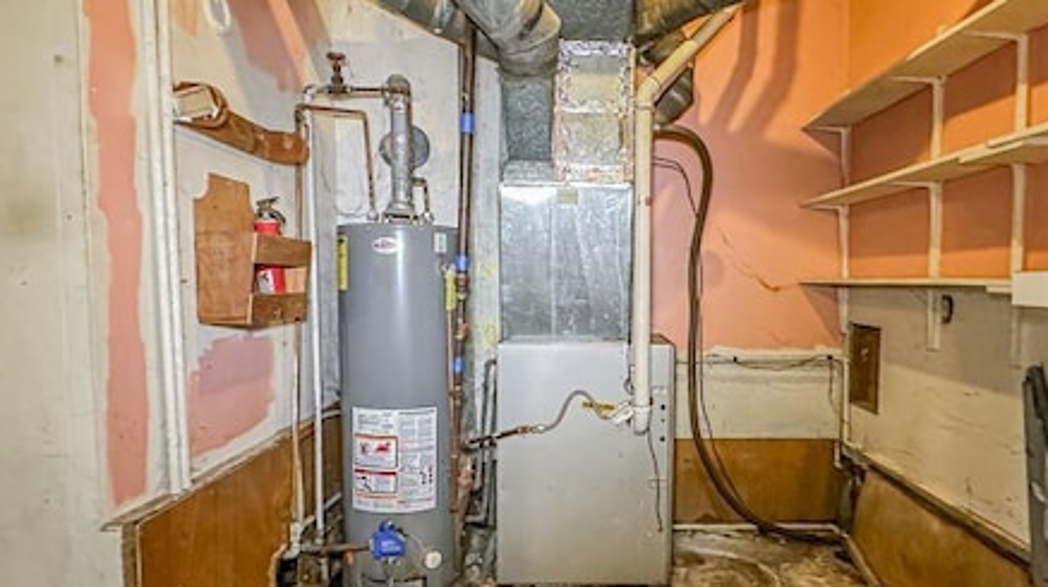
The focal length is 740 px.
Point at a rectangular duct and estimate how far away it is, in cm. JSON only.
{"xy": [591, 65], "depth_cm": 278.4}
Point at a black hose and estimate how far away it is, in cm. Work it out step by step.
Location: (694, 360)
Edge pixels: (670, 125), (756, 528)
Apparent size = sqrt((756 - 670)^2 + (528 - 125)^2) = 412 px
Real size: about 184.0 cm
Distance from the camera = focal length * real size / apparent size = 740 * 184.0 / 412 = 330.5 cm
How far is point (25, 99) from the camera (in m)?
1.569
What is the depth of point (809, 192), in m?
3.413
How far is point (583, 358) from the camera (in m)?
2.809
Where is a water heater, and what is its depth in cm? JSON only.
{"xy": [399, 427], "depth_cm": 244.5}
